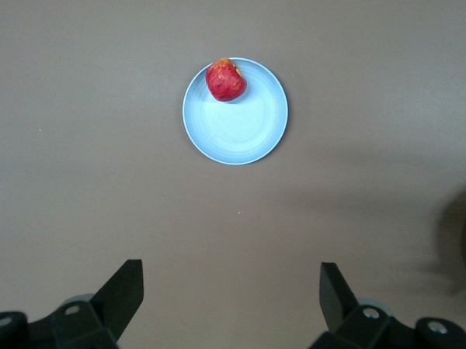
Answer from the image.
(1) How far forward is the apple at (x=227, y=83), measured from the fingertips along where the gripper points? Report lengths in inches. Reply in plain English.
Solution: The forward distance from the fingertips along the tool axis to the apple at (x=227, y=83) is 14.2 inches.
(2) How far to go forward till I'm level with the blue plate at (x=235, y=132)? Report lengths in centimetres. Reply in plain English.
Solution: Measured along the approach axis, the fingertips are short of the blue plate at (x=235, y=132) by 43.0 centimetres.
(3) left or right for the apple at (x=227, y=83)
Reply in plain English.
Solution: Horizontally, the apple at (x=227, y=83) is offset from the gripper to the left.
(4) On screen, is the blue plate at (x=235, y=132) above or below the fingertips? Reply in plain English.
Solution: The blue plate at (x=235, y=132) appears above the fingertips in the picture.
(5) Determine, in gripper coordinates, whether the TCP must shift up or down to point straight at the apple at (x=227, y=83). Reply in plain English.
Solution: In the gripper frame, pointing straight at the apple at (x=227, y=83) requires the gripper to move up.
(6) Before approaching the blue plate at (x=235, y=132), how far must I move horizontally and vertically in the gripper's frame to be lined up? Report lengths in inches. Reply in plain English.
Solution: To line the gripper up with the blue plate at (x=235, y=132) in its own frame, it should move 0.8 inches left and 3.6 inches up.
